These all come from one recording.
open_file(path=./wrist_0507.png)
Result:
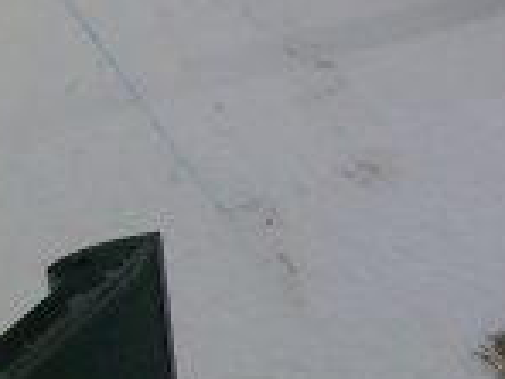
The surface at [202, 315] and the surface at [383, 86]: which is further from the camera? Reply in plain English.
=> Looking at the surface at [202, 315] and the surface at [383, 86], the one further back is the surface at [383, 86].
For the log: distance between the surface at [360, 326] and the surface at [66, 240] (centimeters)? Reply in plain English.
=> A string stretched from the surface at [360, 326] to the surface at [66, 240] would measure 8.0 centimetres.
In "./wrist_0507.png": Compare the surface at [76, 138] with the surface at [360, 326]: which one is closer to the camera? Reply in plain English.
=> From the camera's viewpoint, the closer of the surface at [76, 138] and the surface at [360, 326] is the surface at [360, 326].
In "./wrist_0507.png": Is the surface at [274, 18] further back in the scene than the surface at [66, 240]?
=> Yes.
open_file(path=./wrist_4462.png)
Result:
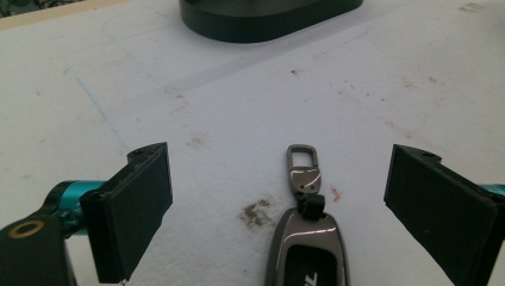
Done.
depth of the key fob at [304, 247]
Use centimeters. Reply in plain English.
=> The key fob at [304, 247] appears at a camera distance of 13.6 centimetres.
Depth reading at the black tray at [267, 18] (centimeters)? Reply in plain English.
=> In camera coordinates, the black tray at [267, 18] has a depth of 27.8 centimetres.
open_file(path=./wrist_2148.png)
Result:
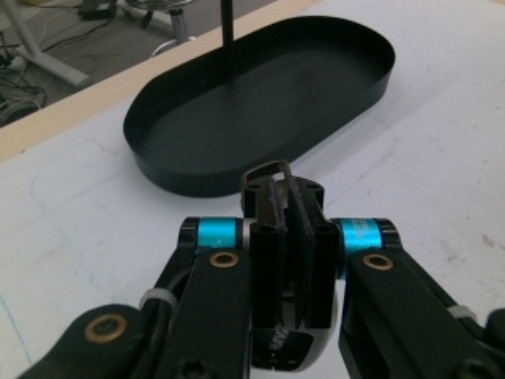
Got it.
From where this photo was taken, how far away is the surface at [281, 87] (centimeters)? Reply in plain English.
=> The distance between the lens and the surface at [281, 87] is 37.1 centimetres.
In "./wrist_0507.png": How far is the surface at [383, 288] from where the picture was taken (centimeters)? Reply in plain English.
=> The surface at [383, 288] sits 18.3 centimetres from the camera.
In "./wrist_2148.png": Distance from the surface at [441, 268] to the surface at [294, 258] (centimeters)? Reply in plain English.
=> In the real scene, the surface at [294, 258] and the surface at [441, 268] are separated by 19.6 centimetres, point to point.
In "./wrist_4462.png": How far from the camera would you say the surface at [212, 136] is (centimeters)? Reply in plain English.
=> Along the camera's viewing axis, the surface at [212, 136] is 20.4 centimetres out.
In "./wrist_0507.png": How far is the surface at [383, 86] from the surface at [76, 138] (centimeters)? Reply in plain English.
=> The direct distance between the surface at [383, 86] and the surface at [76, 138] works out to 9.7 centimetres.
